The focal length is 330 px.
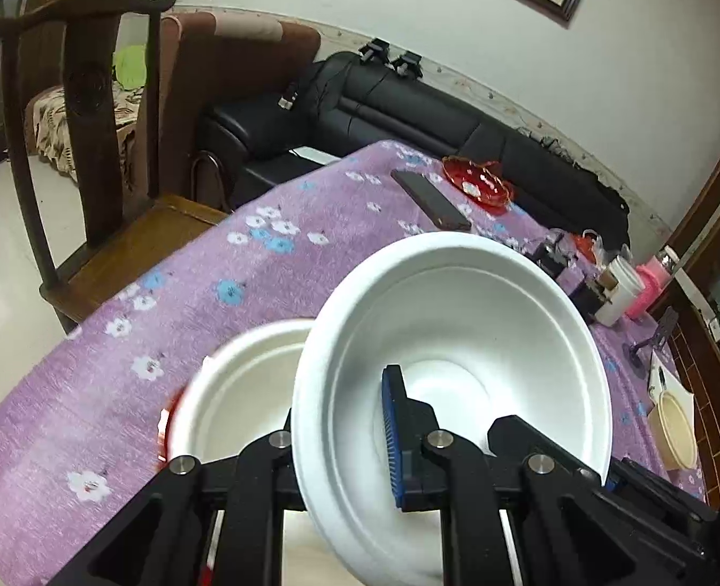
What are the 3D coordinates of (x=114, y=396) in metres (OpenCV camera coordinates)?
(-0.154, 0.065, 0.156)

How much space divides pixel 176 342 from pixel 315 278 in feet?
0.458

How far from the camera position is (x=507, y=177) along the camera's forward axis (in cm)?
134.7

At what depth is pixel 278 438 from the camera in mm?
82

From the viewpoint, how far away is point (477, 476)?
64 mm

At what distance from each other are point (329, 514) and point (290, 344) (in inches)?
3.77

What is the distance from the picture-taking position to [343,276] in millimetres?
320

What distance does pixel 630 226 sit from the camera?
143.6 cm

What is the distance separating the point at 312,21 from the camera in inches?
54.71

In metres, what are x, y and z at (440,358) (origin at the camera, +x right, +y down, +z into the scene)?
(0.037, 0.030, 0.145)

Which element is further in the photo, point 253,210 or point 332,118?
point 332,118

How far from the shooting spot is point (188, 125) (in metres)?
1.056

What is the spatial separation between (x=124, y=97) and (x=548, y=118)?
7.589ft

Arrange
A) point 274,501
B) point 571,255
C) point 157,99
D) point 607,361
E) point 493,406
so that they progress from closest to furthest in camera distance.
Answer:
1. point 274,501
2. point 493,406
3. point 607,361
4. point 571,255
5. point 157,99

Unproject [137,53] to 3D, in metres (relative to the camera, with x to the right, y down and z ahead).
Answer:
(-1.499, -1.587, 1.366)

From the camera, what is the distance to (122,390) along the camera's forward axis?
0.162 metres

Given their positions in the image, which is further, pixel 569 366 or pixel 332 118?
pixel 332 118

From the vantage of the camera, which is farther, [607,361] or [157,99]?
[157,99]

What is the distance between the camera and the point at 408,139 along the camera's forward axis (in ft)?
4.524

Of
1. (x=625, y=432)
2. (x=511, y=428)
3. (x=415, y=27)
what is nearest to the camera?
(x=511, y=428)

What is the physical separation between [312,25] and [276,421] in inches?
80.27

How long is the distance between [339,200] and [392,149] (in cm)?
30.2

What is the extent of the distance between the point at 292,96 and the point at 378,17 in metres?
0.672
